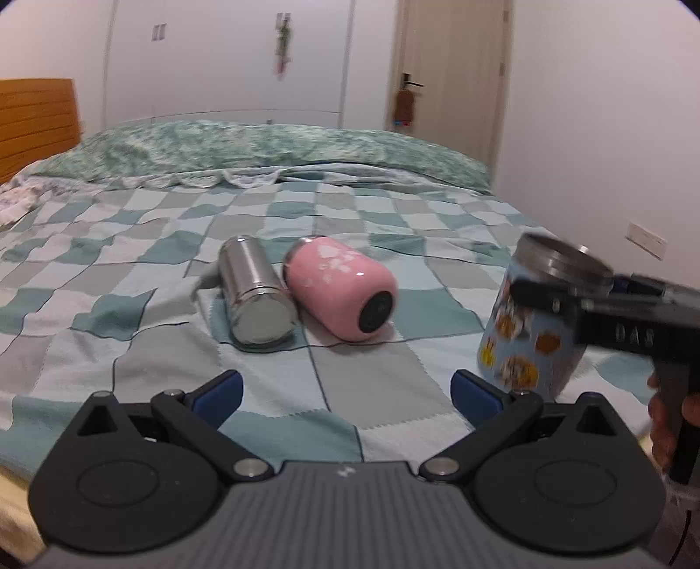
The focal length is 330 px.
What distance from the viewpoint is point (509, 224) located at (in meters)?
0.752

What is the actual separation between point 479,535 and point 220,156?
1118 mm

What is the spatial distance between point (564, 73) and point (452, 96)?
86.0 centimetres

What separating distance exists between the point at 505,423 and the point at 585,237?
1.976 meters

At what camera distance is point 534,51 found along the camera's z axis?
1.584 meters

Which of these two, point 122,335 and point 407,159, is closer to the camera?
point 122,335

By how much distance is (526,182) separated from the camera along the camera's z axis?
198.5cm

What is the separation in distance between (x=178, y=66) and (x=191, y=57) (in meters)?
0.105

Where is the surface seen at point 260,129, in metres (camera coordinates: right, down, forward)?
(-0.302, -0.562, 1.016)

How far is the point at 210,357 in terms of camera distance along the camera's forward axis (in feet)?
0.870

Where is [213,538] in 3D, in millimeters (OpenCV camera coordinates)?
(-22, 41, 40)

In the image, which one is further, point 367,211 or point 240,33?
point 240,33

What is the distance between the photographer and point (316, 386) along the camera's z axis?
0.268 metres

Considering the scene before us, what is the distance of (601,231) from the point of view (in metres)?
1.374

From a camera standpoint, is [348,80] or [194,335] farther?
[348,80]

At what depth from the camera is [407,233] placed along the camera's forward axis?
0.644m

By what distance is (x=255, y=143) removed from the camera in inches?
38.55

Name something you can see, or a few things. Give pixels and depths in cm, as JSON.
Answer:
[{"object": "checkered blanket", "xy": [174, 350], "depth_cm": 26.1}, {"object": "blue cartoon cup", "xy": [530, 345], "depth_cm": 18.1}, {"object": "pink cup", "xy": [341, 293], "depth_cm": 29.7}, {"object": "steel bottle", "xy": [253, 298], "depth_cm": 28.3}]
